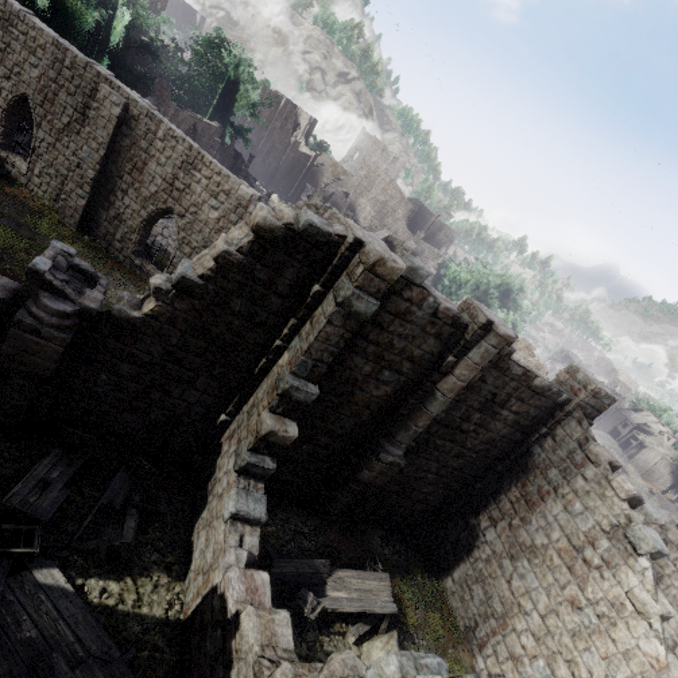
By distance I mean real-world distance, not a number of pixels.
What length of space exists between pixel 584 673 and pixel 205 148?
45596 mm

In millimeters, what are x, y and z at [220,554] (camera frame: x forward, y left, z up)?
(8460, 2396, -4385)

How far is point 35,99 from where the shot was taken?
65.3ft

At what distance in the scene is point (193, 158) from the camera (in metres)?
18.6

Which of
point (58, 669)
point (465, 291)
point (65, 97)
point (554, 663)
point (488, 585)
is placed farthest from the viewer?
point (465, 291)

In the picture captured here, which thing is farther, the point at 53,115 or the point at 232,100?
the point at 232,100

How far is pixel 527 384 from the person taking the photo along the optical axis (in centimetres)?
1306

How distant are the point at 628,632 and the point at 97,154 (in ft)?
81.8

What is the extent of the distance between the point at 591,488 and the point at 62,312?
1410 centimetres

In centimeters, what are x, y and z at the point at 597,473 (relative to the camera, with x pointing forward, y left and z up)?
(1218, -749, -393)

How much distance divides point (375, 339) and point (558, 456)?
7.37m

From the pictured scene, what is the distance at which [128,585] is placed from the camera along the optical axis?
28.4 ft

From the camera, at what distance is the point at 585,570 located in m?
11.2

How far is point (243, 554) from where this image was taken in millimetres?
8246

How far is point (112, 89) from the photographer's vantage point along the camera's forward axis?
61.9 ft

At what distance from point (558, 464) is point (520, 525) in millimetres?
2264

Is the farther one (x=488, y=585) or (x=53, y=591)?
(x=488, y=585)

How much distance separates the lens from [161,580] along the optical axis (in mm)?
9139

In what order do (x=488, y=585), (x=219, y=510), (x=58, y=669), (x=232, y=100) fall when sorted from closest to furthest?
(x=58, y=669) < (x=219, y=510) < (x=488, y=585) < (x=232, y=100)

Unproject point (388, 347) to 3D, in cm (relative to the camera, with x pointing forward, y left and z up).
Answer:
(1143, -133, -25)

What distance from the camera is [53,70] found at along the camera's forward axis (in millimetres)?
19335

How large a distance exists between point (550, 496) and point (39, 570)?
1316cm

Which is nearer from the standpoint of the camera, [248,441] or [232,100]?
[248,441]
